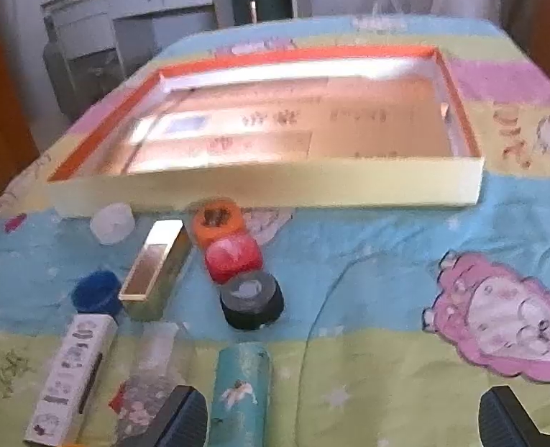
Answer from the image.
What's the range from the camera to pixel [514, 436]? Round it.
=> Relative to the camera, pixel [514, 436] sits at a depth of 8 centimetres.
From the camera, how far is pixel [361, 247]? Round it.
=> Looking through the camera, pixel [361, 247] is about 23 centimetres away.
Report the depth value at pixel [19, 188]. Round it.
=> Pixel [19, 188] sits 37 centimetres from the camera.
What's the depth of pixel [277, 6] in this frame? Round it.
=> The estimated depth of pixel [277, 6] from the camera is 174 centimetres.
